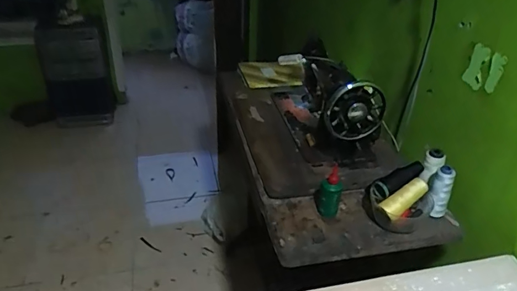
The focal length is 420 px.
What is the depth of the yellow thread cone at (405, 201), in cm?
86.4
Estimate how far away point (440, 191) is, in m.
0.850
